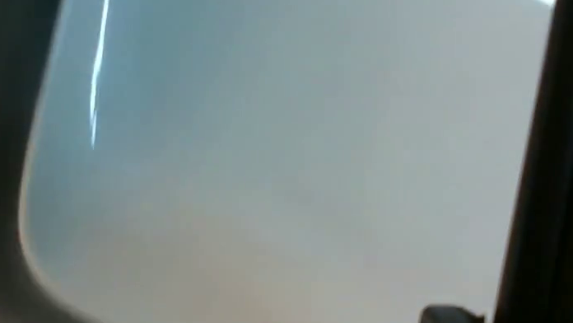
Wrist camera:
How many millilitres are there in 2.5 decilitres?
250 millilitres
Distance of the spot at (310, 108) from the lens?
~0.261 meters
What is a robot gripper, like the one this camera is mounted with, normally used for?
It is normally used for grasping, holding and moving objects.
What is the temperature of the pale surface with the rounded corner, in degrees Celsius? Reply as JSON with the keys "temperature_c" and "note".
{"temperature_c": null, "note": "The temperature can't be told from the photo."}
From where this photo was taken, how far away is the spot at pixel (304, 250)?
~0.268 meters
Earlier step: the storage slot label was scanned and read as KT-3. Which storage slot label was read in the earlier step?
The storage slot label was read as KT-3.
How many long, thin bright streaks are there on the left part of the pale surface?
There is one long, thin bright streak there.
Measure the spot at pixel (305, 65) to the spot at (310, 108), straight line.
~0.015 meters
